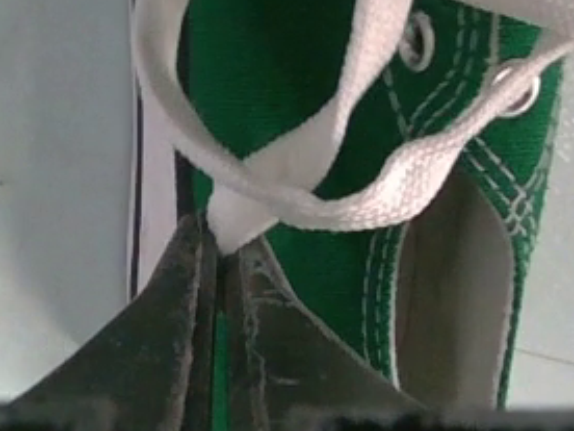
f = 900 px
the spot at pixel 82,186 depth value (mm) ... 184
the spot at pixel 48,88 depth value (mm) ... 173
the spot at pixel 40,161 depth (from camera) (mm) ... 178
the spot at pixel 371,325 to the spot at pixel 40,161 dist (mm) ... 73
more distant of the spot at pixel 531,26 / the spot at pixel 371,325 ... spot at pixel 371,325
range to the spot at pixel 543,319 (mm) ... 268
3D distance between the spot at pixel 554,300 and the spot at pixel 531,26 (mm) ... 154
